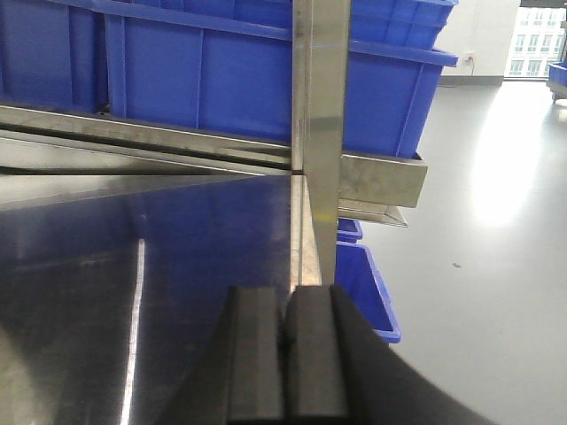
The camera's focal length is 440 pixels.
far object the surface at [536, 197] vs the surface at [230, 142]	The surface at [536, 197]
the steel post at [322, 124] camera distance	53.3 cm
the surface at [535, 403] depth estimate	122.4 cm
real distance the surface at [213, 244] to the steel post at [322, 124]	21.1 cm
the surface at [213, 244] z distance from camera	41.4 cm
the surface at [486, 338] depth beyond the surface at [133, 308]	113.7 cm
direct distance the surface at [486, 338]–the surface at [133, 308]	143.3 cm
